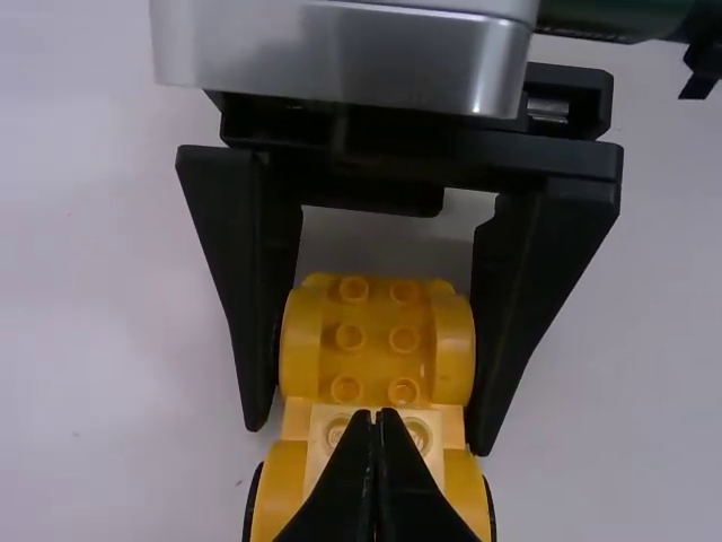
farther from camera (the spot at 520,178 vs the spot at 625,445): The spot at 625,445.
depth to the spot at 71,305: 15.6 cm.
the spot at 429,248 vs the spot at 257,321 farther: The spot at 429,248.
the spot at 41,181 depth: 18.3 cm.
